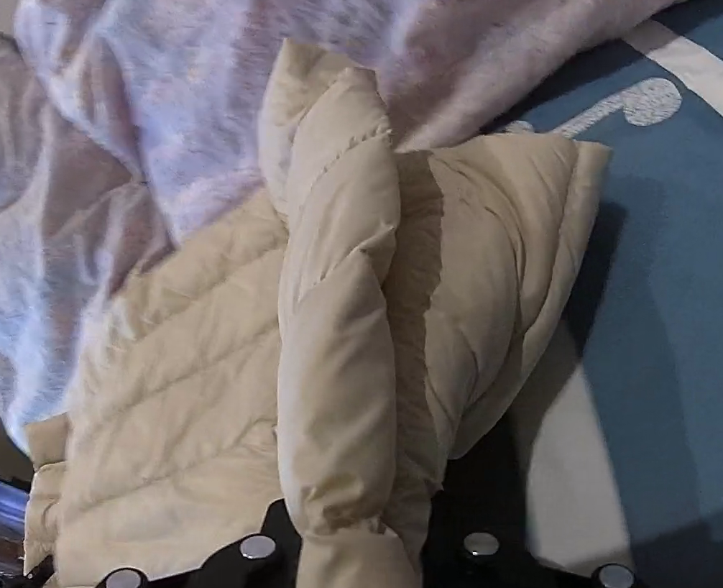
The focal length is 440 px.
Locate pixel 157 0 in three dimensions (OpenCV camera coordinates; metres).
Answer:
(-0.113, -0.170, 0.190)

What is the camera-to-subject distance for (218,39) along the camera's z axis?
206 millimetres

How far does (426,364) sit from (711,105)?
17.0cm

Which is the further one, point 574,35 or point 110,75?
point 110,75

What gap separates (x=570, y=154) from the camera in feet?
0.388

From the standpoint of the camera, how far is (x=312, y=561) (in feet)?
0.210

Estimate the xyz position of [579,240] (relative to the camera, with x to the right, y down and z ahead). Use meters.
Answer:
(0.061, -0.017, 0.114)

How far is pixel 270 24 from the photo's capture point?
198 mm

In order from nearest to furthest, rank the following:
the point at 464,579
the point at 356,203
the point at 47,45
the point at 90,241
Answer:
the point at 464,579 → the point at 356,203 → the point at 47,45 → the point at 90,241

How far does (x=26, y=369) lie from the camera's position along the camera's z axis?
1.544 ft

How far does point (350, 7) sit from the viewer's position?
19.1cm

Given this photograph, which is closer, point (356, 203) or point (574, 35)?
point (356, 203)

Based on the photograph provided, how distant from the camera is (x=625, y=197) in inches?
5.76

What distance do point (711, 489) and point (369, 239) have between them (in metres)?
0.112

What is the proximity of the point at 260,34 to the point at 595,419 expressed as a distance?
0.760 ft

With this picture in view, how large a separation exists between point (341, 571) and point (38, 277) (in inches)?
17.44

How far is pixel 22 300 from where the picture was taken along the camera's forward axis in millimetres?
383

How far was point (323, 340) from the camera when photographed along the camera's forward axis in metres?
0.081

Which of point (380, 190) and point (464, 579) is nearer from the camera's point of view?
point (464, 579)

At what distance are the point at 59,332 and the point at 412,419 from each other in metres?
0.480

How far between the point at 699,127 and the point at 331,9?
0.177 m

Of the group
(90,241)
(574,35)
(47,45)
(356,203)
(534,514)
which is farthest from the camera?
(90,241)

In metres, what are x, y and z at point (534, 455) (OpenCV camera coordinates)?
(0.056, 0.051, 0.128)
